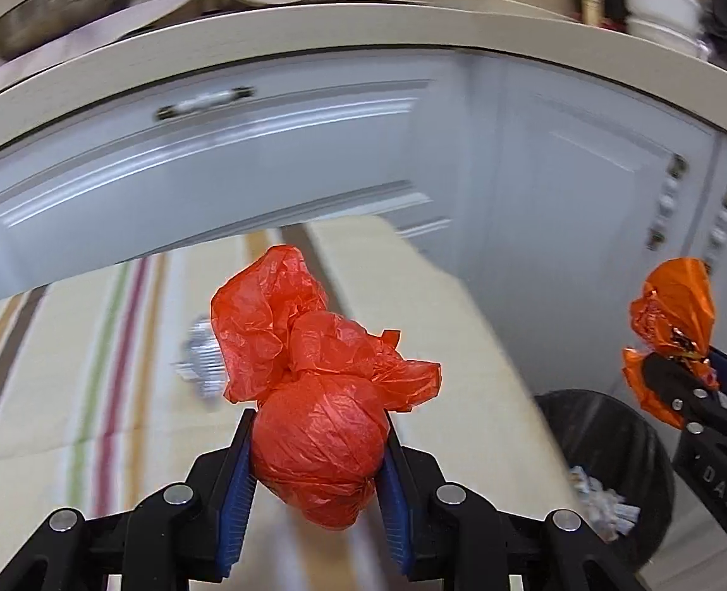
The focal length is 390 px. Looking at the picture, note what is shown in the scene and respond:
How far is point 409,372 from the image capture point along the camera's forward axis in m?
0.110

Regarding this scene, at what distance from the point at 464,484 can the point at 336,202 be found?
48.4cm

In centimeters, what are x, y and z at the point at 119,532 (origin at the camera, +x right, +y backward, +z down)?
(-5.0, -5.9, 4.9)

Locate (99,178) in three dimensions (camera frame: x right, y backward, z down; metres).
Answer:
(-0.318, -0.385, -0.153)

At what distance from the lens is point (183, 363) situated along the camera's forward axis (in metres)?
0.234

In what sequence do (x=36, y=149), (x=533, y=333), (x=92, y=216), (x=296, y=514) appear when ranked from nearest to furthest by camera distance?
(x=296, y=514), (x=36, y=149), (x=92, y=216), (x=533, y=333)

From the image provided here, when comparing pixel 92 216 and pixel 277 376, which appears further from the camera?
pixel 92 216

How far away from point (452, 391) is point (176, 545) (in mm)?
180

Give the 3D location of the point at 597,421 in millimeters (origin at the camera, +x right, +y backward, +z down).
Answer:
(340, -465, 169)

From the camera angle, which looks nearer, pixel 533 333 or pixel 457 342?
pixel 457 342

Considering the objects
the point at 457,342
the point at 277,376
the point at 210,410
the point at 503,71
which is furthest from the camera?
the point at 503,71

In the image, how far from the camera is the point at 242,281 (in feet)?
0.400

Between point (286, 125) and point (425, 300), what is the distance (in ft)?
1.096

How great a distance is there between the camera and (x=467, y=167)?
65.7 cm

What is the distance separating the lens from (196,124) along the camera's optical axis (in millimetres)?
417

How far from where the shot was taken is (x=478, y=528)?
0.064 m

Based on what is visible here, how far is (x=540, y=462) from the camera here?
0.577 feet

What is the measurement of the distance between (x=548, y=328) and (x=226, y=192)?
1.782 feet

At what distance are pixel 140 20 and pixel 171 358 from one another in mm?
432

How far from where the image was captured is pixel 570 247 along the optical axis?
0.517 m

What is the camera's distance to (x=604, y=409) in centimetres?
46.3

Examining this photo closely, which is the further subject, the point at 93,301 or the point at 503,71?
the point at 503,71

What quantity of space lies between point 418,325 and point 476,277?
0.544m
